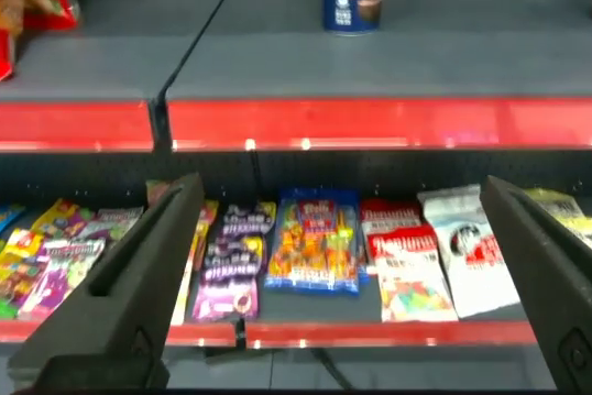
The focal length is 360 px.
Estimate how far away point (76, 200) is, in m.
0.806
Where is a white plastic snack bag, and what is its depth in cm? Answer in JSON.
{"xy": [483, 288], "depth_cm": 60.5}
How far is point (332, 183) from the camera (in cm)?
75.5
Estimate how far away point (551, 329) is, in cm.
9.0
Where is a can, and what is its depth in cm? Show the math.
Location: (343, 22)
Edge pixels: (324, 17), (380, 17)
Apparent span = 380 - 324 = 56 px
True span ≈ 6.1 cm
Distance from the camera = focal length × true span / apparent span = 360 × 6.1 / 56 = 39.2 cm
